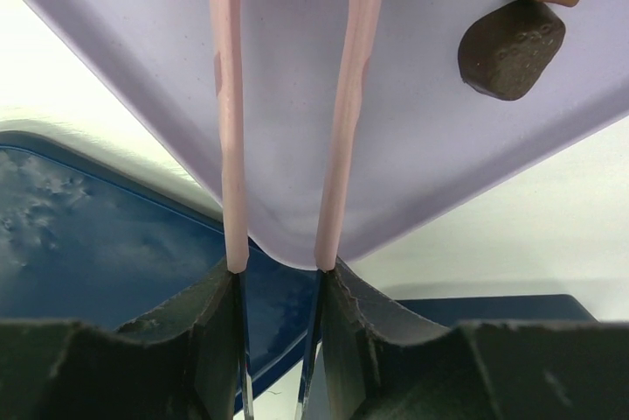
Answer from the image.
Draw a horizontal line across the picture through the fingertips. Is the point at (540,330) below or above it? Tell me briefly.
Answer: The point at (540,330) appears below the fingertips in the picture.
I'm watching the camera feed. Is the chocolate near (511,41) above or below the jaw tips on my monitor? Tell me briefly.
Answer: The chocolate near (511,41) appears above the jaw tips in the image.
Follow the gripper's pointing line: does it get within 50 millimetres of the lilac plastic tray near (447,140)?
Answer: No
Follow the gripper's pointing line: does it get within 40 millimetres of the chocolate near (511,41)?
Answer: No
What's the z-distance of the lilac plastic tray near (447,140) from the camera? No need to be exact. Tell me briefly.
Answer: About 160 millimetres from the camera.
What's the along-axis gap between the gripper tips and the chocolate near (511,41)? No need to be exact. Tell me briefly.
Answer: Roughly 40 millimetres ahead of the tips.
